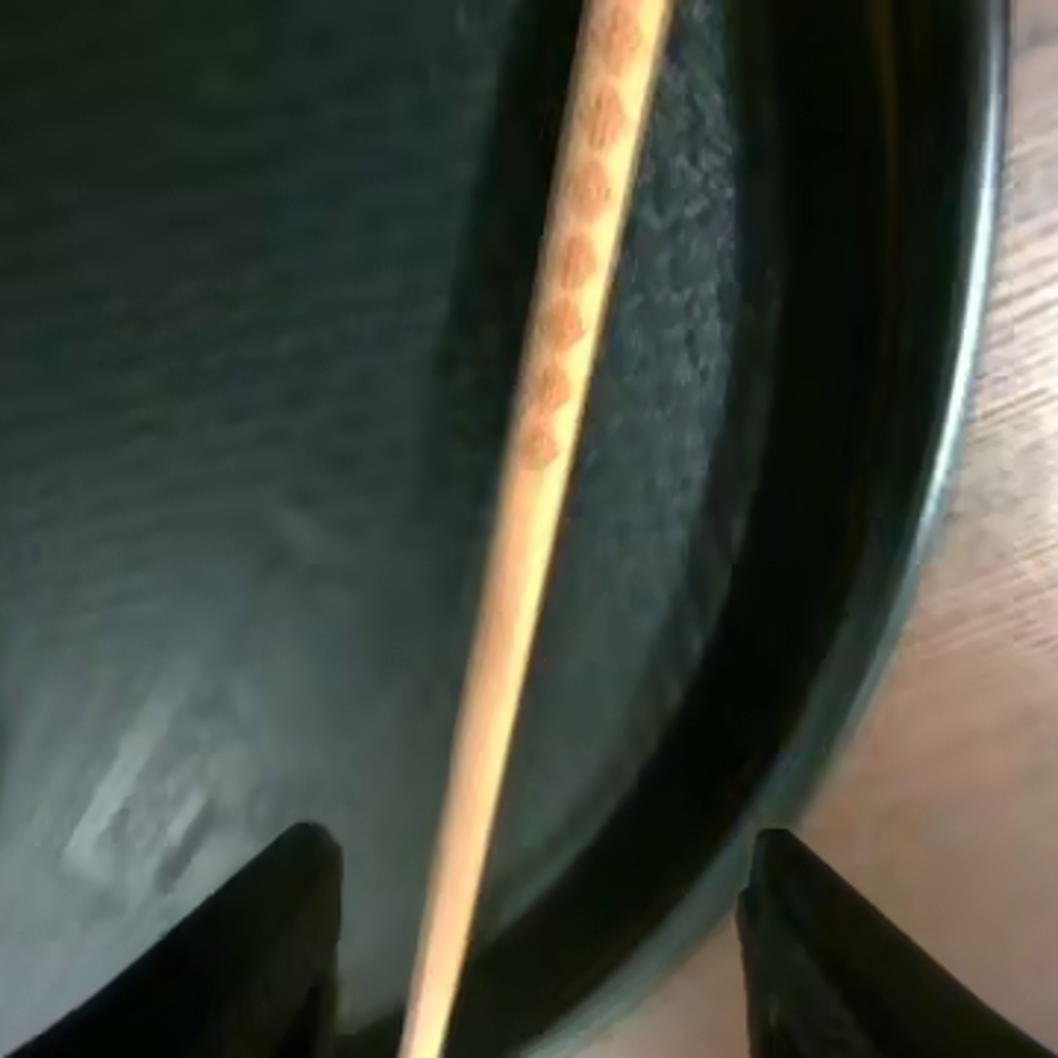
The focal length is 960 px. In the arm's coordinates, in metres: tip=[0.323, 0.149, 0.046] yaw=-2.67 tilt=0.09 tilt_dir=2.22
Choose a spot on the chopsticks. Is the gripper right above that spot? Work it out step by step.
Chopsticks: pixel (542, 442)
Spot straight below the gripper: (531, 595)
Offset right in the picture ≈ 0.002 m
Offset up in the picture ≈ 0.025 m
Picture right, in the arm's axes = (cos(yaw), sin(yaw)) = (cos(-2.67), sin(-2.67)) = (-0.891, -0.454)
Picture up, in the arm's axes = (-sin(yaw), cos(yaw)) = (0.454, -0.891)
Move = offset right × picture right + offset up × picture up = 0.002 × (-0.891, -0.454) + 0.025 × (0.454, -0.891) = (0.010, -0.023) m
New position = tip + move = (0.323, 0.149) + (0.010, -0.023) = (0.333, 0.126) m
Length of the move = √(0.010² + (-0.023)²) = 0.025 m
Lined up (within 0.02 m)? 0.025 ≥ 0.02, so no
